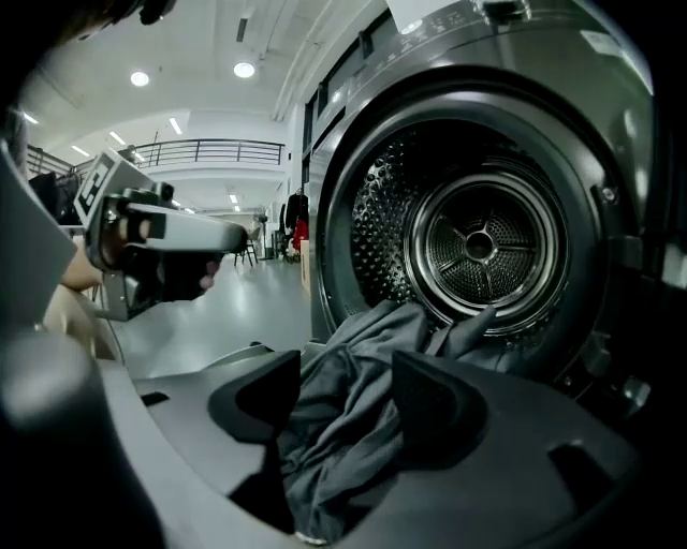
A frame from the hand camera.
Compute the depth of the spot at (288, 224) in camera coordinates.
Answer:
310.0 centimetres
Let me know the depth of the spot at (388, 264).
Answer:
62.9 centimetres
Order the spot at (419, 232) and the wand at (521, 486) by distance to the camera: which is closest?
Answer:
I'd need a view that shows the wand, and this one doesn't.
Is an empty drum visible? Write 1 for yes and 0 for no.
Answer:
1
